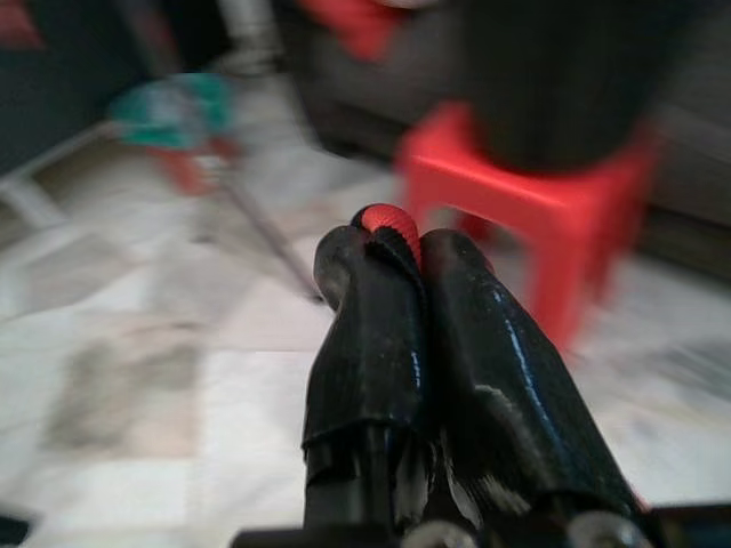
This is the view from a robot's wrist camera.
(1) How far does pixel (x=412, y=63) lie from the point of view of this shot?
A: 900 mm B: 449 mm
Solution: A
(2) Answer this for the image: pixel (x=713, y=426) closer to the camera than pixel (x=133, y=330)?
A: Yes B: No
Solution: A
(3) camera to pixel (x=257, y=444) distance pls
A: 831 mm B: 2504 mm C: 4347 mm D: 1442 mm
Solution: A
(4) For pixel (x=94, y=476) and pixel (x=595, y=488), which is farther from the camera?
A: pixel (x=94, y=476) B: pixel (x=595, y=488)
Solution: A
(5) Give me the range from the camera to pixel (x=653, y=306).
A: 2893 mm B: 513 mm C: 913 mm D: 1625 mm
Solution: C
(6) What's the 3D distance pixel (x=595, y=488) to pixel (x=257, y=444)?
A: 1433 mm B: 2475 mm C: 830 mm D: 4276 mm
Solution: C
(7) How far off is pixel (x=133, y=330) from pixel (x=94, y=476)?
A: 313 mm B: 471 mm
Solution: A
